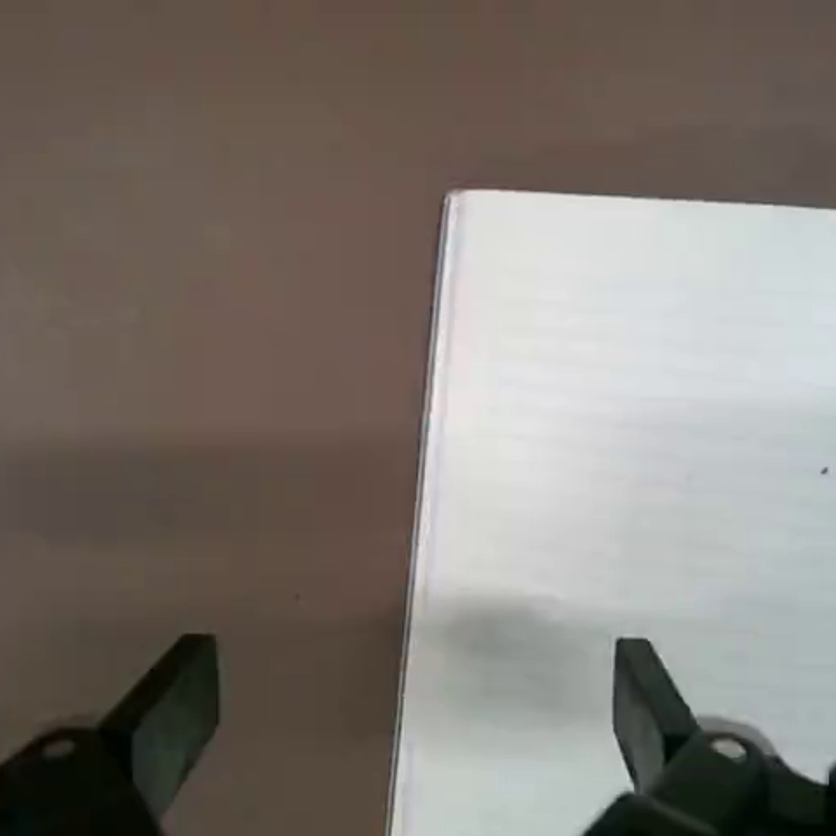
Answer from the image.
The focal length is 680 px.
Does aligning the hand with the notebook involve moving right?
Yes.

The notebook — how far ahead of the fingertips along the approach axis? Answer in a sentence.
I'd say 54 mm.

